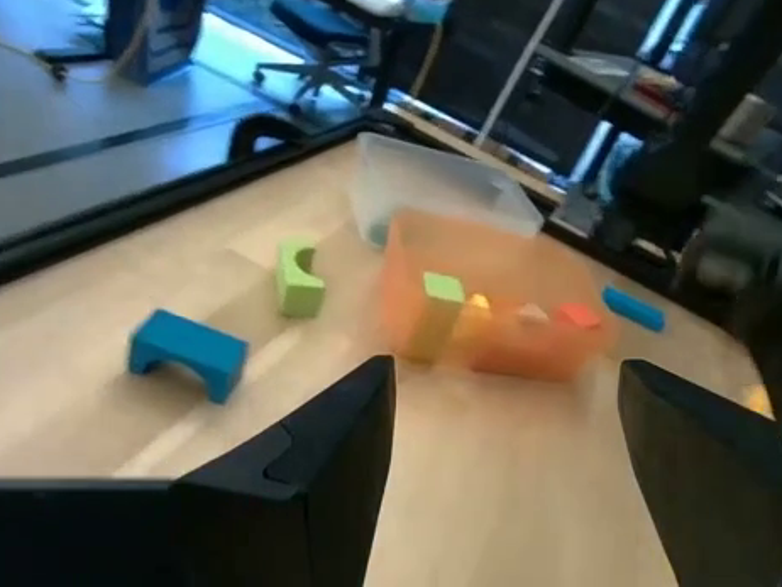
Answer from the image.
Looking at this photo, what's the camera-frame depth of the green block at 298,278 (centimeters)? ~41.0 centimeters
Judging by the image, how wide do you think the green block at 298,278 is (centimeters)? ~3.4 centimeters
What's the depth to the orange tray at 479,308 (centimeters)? ~40.7 centimeters
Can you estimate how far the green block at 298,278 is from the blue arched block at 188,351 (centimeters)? ~10.8 centimeters
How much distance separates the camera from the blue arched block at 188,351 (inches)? ~12.6 inches
